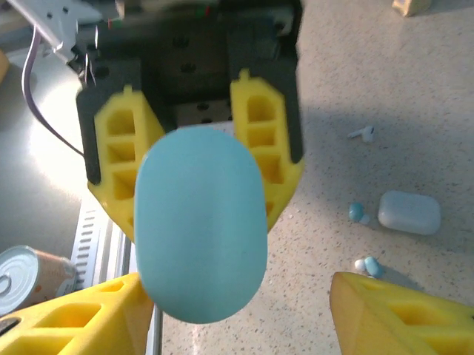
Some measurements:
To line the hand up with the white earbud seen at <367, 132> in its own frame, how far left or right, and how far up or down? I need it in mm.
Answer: Move the gripper 164 mm right and 37 mm down.
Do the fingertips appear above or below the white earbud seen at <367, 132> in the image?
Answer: In the image, the fingertips are below the white earbud seen at <367, 132>.
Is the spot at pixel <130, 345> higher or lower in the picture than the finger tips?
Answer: In the picture, the spot at pixel <130, 345> appears lower than the finger tips.
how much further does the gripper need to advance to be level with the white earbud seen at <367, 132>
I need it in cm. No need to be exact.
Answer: 29 cm in the pointing direction.
